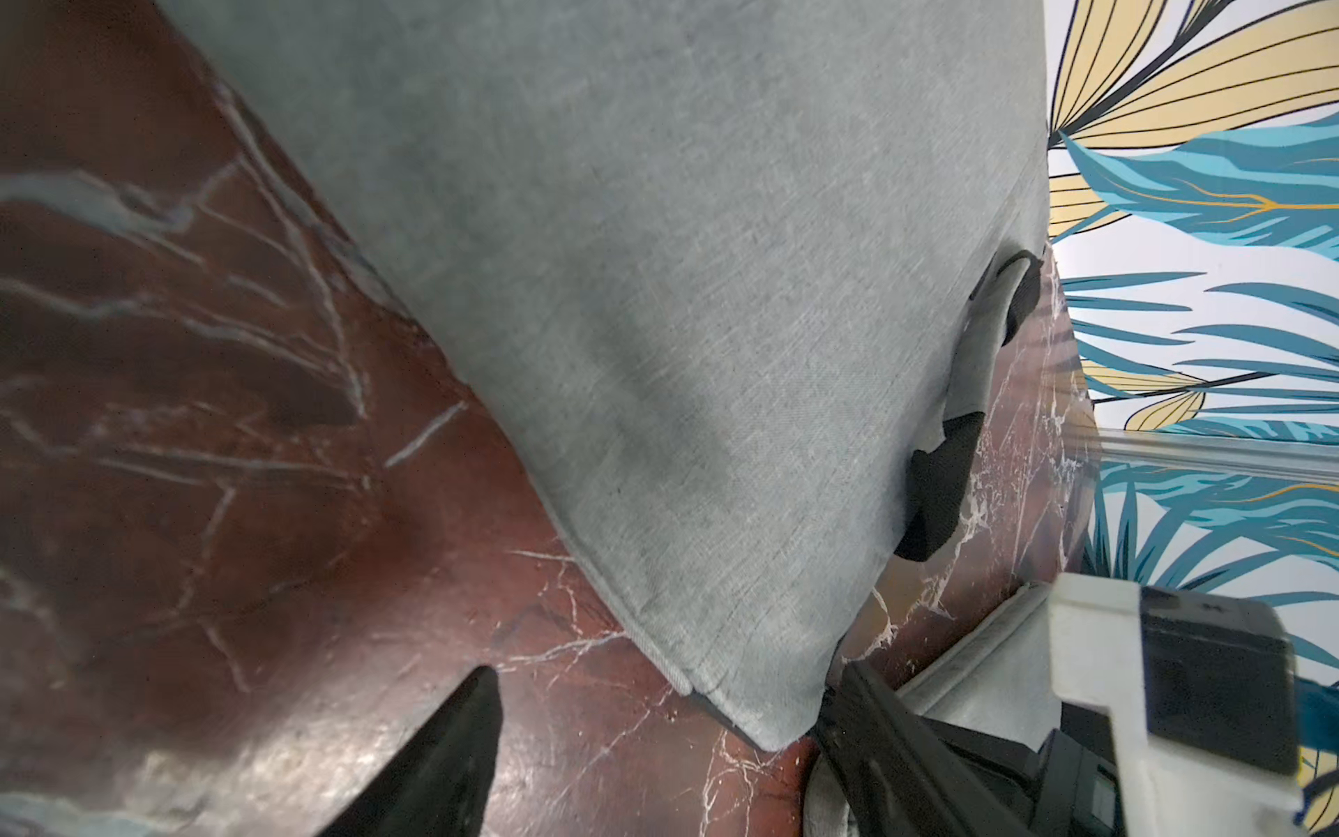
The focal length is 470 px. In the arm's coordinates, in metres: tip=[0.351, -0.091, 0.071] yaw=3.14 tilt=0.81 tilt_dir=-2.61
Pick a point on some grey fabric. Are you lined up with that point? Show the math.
Grey fabric: pixel (685, 210)
Spot straight below the gripper: (544, 592)
Gap right in the image ~ 0.022 m
Gap up in the image ~ 0.095 m
Image right, in the arm's axes = (cos(yaw), sin(yaw)) = (cos(3.14), sin(3.14)) = (-1.000, 0.002)
Image up, in the arm's axes = (-sin(yaw), cos(yaw)) = (-0.002, -1.000)
Move = gap right * image right + gap up * image up = 0.022 * (-1.000, 0.002) + 0.095 * (-0.002, -1.000) = (-0.022, -0.095) m
Goal = tip + move = (0.351, -0.091) + (-0.022, -0.095) = (0.329, -0.186) m
Length of the move = sqrt((-0.022)**2 + (-0.095)**2) = 0.098 m
Lined up (within 0.02 m)? 0.098 >= 0.02, so no
